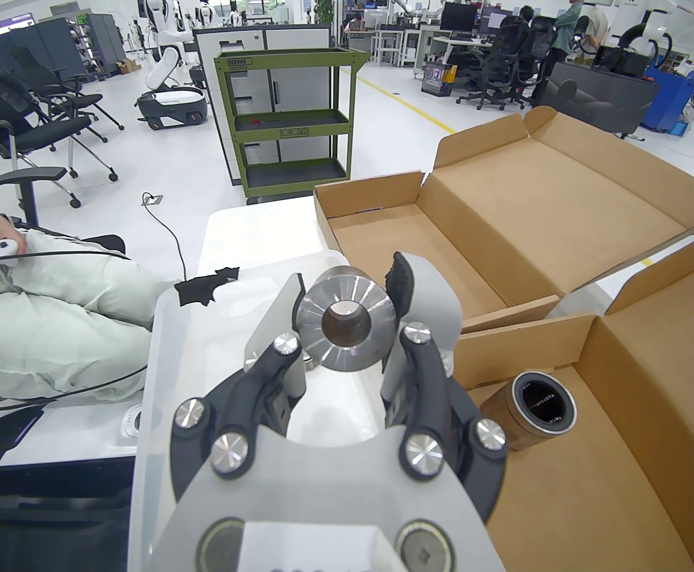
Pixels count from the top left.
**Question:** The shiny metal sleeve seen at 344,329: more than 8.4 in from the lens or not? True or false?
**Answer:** false

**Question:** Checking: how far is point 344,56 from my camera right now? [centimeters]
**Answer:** around 112.0 cm

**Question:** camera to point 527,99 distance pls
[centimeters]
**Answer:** around 308.7 cm

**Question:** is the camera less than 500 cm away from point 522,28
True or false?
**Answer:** true

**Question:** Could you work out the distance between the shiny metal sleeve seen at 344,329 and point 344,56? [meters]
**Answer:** around 1.428 m

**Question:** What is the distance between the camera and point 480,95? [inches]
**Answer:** around 119.1 in

